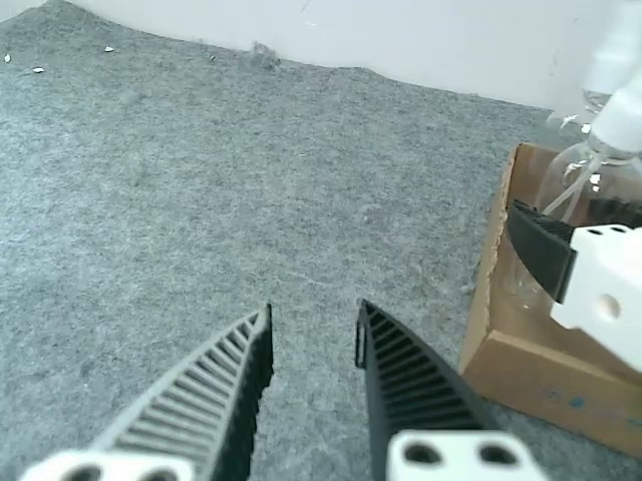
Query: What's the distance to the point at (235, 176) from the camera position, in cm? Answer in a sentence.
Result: The z-distance from the camera to the point at (235, 176) is 32.4 centimetres.
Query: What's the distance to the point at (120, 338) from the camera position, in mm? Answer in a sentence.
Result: The estimated depth of the point at (120, 338) from the camera is 233 millimetres.
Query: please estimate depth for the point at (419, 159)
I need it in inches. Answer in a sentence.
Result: The point at (419, 159) lies at roughly 13.8 inches from the camera.
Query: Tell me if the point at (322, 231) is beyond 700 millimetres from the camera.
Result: No.
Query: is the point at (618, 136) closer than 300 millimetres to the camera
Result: Yes.
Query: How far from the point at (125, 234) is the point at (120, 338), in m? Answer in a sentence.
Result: The vector from the point at (120, 338) to the point at (125, 234) has a length of 0.074 metres.
